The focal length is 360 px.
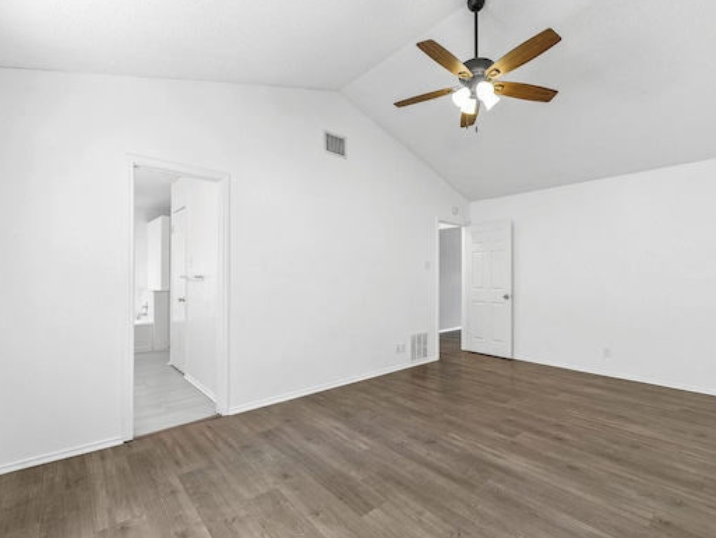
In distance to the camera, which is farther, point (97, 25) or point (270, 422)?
point (270, 422)

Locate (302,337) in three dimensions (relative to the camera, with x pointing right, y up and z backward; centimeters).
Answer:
(-57, -73, -392)

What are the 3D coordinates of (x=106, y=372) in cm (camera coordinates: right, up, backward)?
(-185, -77, -291)

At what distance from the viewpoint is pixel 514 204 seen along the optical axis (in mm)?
5333

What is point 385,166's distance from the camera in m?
4.73

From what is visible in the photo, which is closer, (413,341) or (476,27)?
(476,27)

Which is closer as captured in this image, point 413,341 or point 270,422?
point 270,422

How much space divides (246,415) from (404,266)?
2.62 metres

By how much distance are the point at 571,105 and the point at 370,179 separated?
7.66 ft

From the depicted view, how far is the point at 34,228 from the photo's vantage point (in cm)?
268

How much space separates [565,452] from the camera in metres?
2.47

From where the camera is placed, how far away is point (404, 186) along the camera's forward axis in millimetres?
4949

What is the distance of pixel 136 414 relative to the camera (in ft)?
11.5

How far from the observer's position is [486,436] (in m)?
2.77

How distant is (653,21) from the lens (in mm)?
2413

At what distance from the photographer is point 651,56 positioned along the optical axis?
2656 mm

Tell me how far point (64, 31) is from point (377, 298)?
3.51m

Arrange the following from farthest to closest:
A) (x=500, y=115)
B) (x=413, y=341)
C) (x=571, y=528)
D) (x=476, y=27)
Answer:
(x=413, y=341)
(x=500, y=115)
(x=476, y=27)
(x=571, y=528)

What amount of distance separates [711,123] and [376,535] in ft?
14.5

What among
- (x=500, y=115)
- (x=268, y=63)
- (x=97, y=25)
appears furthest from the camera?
(x=500, y=115)

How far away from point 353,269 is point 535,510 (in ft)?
9.85

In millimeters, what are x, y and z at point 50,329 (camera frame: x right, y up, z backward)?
(-2097, -415, -2729)

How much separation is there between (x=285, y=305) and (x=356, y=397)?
1.21 metres
